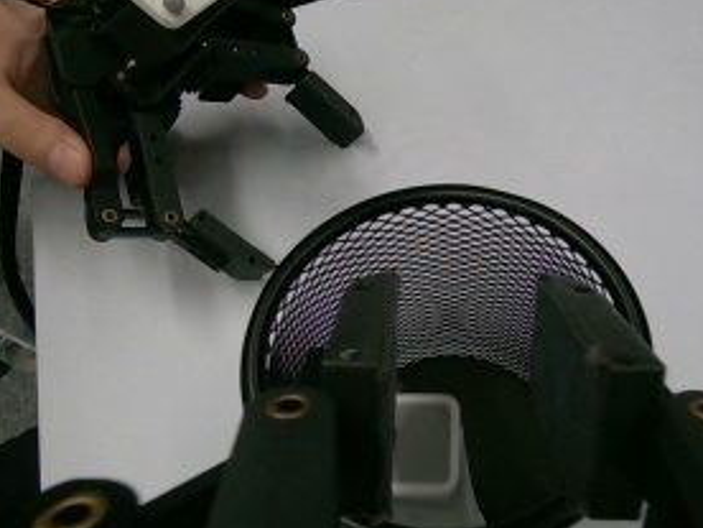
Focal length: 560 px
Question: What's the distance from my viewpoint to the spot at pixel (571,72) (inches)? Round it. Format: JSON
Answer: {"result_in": 12}

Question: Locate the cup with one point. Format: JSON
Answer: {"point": [447, 210]}

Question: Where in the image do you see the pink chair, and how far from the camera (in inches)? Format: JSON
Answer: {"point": null, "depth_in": null}

